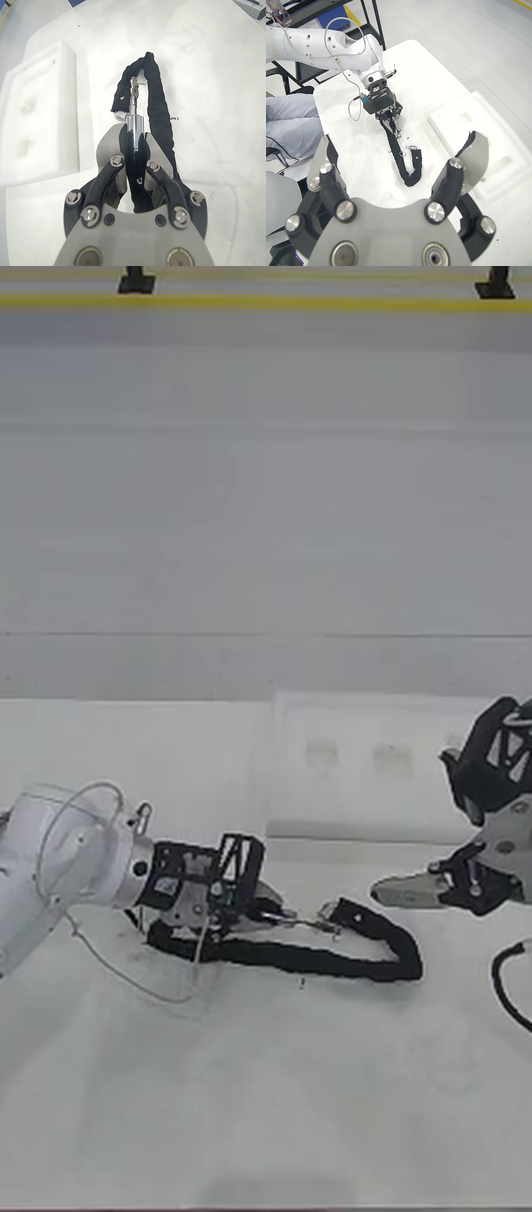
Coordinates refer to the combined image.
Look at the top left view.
Prompt: depth from camera for the silver key at [134, 92]
Response: 13.8 cm.

Prompt: Depth to the surface at [91, 82], please.
Response: 26.4 cm.

Prompt: Need depth of the surface at [243, 240] from the camera.
Response: 11.9 cm.

Prompt: Guess how far the surface at [223, 113] is from the lens.
Response: 16.6 cm.

Prompt: Under 40 cm from the camera, the surface at [95, 109]? (Y/N)
Response: Y.

Prompt: How far away does the surface at [100, 147] sit from the point where this was shot?
Response: 9.9 cm.

Prompt: Give me the depth of the surface at [249, 86].
Response: 16.5 cm.

